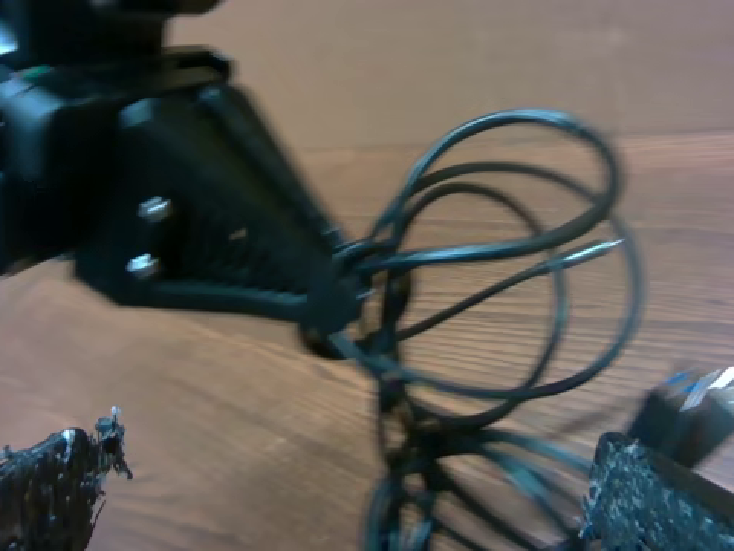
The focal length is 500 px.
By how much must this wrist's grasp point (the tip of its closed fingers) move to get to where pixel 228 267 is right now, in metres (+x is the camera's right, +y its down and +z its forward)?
(-0.037, -0.037, 0.048)

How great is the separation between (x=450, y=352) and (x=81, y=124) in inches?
14.21

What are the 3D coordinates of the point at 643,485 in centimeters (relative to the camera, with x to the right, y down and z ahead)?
(4.5, 3.4, 8.1)

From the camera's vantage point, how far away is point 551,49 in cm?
54.2

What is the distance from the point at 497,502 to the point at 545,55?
0.46 m

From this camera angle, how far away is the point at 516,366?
39.6 cm

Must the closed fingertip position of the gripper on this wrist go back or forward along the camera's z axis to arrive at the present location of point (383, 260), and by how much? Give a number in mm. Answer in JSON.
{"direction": "forward", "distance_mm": 49}

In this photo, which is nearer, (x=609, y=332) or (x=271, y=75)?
(x=609, y=332)

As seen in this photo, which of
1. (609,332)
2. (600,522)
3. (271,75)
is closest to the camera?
(600,522)

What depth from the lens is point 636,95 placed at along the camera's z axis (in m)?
0.53

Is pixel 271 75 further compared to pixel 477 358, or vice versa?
pixel 271 75

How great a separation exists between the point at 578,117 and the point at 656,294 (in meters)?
0.27

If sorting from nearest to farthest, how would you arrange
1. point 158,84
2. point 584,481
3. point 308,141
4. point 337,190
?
1. point 158,84
2. point 584,481
3. point 337,190
4. point 308,141

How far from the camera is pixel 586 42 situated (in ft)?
1.70

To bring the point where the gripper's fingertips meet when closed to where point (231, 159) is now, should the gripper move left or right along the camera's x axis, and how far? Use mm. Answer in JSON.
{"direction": "left", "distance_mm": 34}

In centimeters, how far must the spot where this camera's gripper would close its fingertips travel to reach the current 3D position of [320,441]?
33.4

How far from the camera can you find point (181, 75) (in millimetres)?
148

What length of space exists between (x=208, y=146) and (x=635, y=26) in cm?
51.4

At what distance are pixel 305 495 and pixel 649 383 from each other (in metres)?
0.26

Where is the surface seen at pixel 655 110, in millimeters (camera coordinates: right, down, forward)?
(305, -174, 530)

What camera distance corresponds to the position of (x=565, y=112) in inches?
22.93

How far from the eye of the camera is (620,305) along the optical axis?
40.2cm

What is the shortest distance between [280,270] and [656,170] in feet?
1.60

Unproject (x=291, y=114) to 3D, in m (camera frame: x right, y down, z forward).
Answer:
(-0.126, -0.268, 0.819)

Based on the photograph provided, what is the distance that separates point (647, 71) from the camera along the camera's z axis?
1.668 ft

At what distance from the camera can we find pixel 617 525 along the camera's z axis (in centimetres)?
8.9

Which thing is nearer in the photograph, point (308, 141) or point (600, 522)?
point (600, 522)
